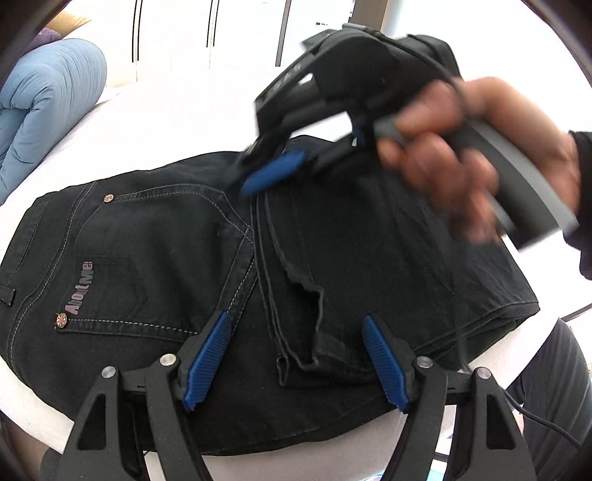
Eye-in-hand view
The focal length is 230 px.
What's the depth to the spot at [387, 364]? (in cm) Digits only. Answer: 7.6
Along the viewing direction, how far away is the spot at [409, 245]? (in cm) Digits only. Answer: 15.6
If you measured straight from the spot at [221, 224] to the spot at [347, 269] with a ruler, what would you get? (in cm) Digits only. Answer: 9.3
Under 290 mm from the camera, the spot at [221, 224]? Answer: yep
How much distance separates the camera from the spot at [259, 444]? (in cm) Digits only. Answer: 8.3
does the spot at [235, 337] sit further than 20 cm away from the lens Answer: nope
